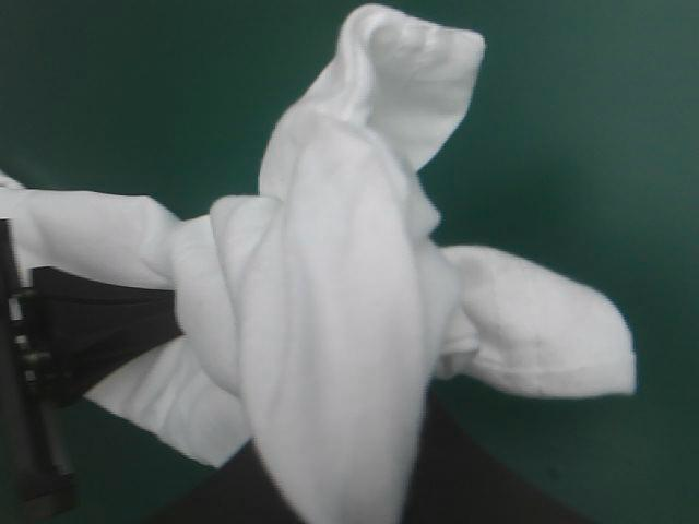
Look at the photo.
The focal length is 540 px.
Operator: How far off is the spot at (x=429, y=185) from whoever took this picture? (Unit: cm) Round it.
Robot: 23 cm
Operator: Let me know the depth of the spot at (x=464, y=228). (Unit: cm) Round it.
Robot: 23 cm
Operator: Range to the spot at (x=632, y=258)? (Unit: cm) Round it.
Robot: 20 cm
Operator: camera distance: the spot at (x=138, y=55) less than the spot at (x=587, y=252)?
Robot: nope
